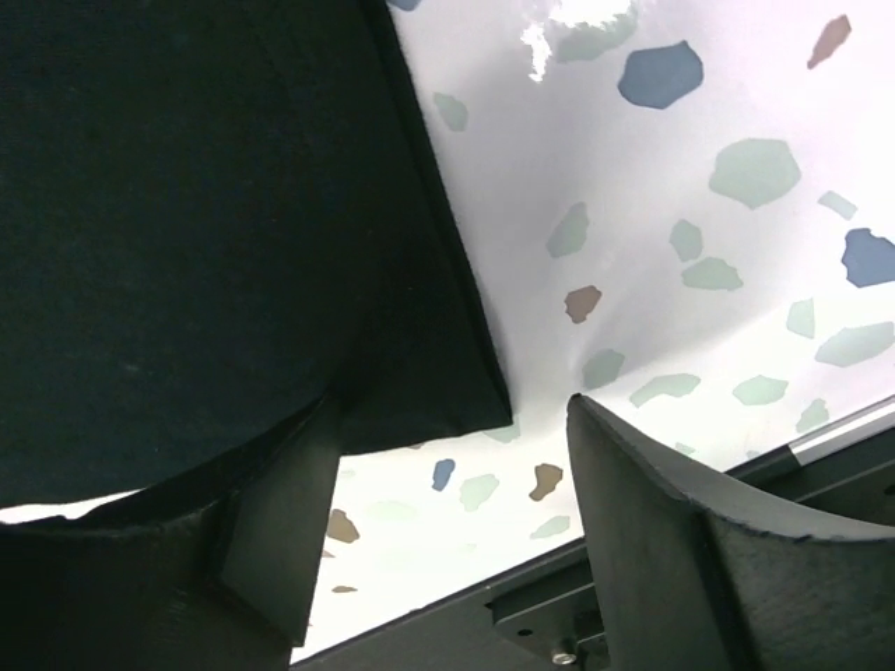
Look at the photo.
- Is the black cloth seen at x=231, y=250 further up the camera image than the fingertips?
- yes
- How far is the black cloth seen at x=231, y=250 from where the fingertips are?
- roughly 6.8 centimeters
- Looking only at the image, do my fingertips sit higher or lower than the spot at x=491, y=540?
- higher
